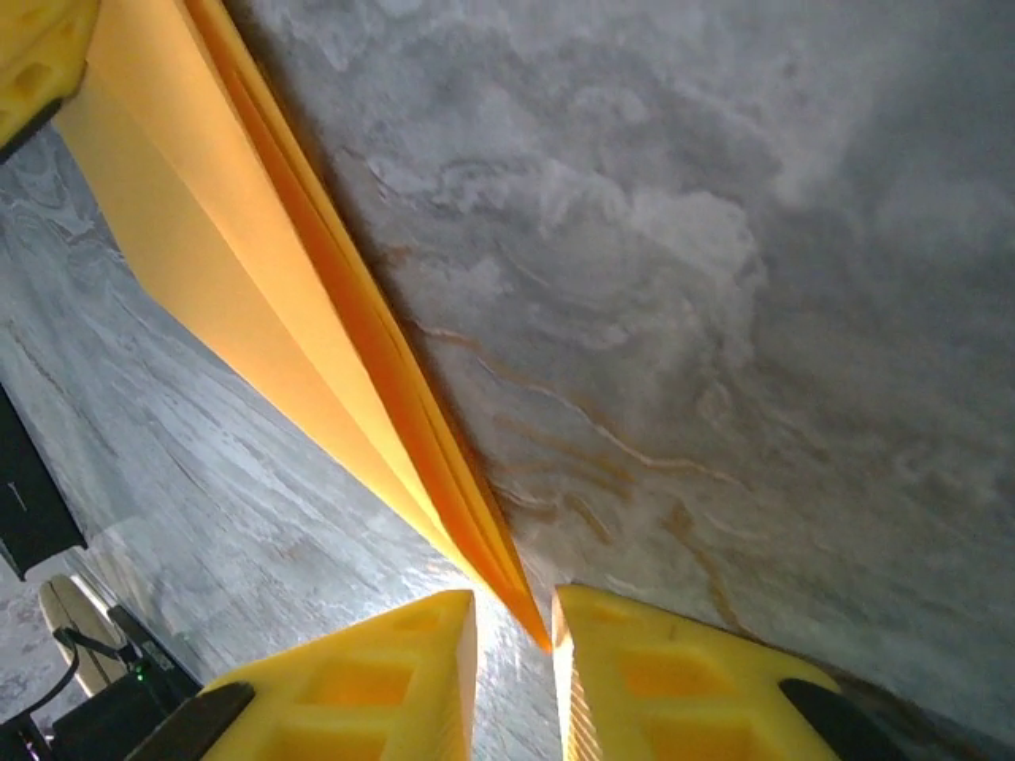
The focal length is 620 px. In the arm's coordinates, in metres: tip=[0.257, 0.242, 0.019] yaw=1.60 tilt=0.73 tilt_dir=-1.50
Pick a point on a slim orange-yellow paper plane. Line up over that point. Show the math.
Slim orange-yellow paper plane: at (213, 198)
Going straight down, the gripper lands at: (526, 606)
Gap right in the picture ≈ -0.071 m
Gap up in the picture ≈ 0.054 m
Picture right, in the arm's axes = (cos(yaw), sin(yaw)) = (cos(1.60), sin(1.60)) = (-0.029, 1.000)
Picture up, in the arm's axes = (-sin(yaw), cos(yaw)) = (-1.000, -0.029)
Move = gap right · picture right + gap up · picture up = -0.071 · (-0.029, 1.000) + 0.054 · (-1.000, -0.029) = (-0.052, -0.073) m
Goal = tip + move = (0.257, 0.242) + (-0.052, -0.073) = (0.205, 0.169) m
Length of the move = √((-0.052)² + (-0.073)²) = 0.090 m
Lined up before the move (within 0.02 m)? 0.090 ≥ 0.02, so no
